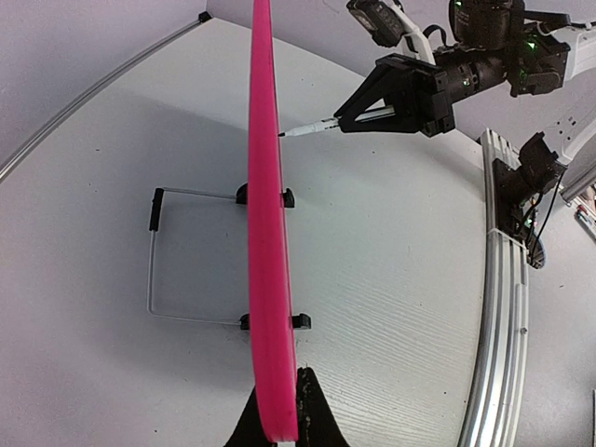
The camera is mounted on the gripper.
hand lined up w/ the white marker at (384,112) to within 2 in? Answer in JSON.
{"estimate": false}
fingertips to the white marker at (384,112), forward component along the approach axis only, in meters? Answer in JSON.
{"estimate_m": 0.247}
